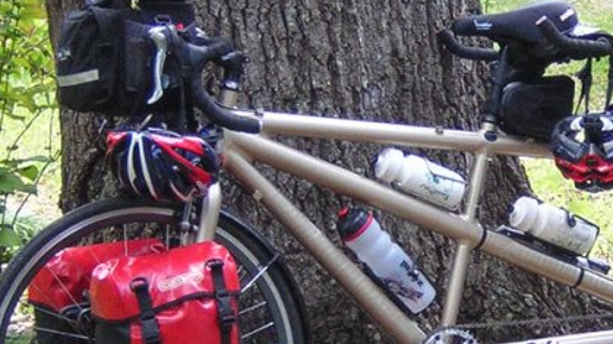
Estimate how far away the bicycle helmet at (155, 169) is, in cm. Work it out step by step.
Edges: (106, 152), (219, 172)
Actual span ≈ 27.5 cm
Span in pixels = √((219 - 106)² + (172 - 152)²) = 115 px
Focal length ≈ 1350 px
Distance = focal length · actual span / span in pixels = 1350 · 27.5 / 115 = 322.8 cm
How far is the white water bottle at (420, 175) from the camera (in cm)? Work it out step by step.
Edges: (375, 159), (464, 196)
Actual span ≈ 25.9 cm
Span in pixels = √((464 - 375)² + (196 - 159)²) = 96 px
Distance = focal length · actual span / span in pixels = 1350 · 25.9 / 96 = 364.2 cm
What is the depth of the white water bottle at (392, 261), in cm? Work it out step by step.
Edges: (341, 209), (426, 310)
Actual span ≈ 35.4 cm
Span in pixels = √((426 - 341)² + (310 - 209)²) = 132 px
Distance = focal length · actual span / span in pixels = 1350 · 35.4 / 132 = 362.0 cm
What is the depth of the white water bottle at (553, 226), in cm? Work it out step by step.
Edges: (510, 209), (595, 242)
Actual span ≈ 26.0 cm
Span in pixels = √((595 - 510)² + (242 - 209)²) = 91 px
Distance = focal length · actual span / span in pixels = 1350 · 26.0 / 91 = 385.7 cm
